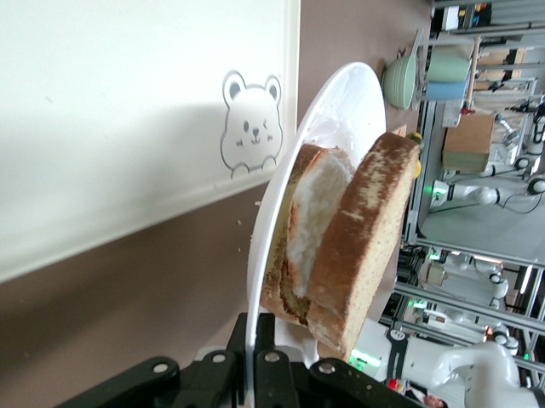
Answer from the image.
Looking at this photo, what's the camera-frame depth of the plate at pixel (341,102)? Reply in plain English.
The camera is 20.4 cm from the plate at pixel (341,102).
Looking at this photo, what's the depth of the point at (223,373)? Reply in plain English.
The camera is 10.8 cm from the point at (223,373).
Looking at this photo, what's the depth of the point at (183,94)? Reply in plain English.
The camera is 25.5 cm from the point at (183,94).
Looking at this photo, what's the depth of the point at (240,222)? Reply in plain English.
The camera is 35.5 cm from the point at (240,222).
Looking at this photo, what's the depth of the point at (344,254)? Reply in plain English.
The camera is 13.5 cm from the point at (344,254).
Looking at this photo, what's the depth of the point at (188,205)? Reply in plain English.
The camera is 28.1 cm from the point at (188,205).
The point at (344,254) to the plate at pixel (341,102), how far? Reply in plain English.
Best guess: 11.0 cm.
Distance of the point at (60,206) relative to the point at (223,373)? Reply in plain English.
Estimated: 14.5 cm.
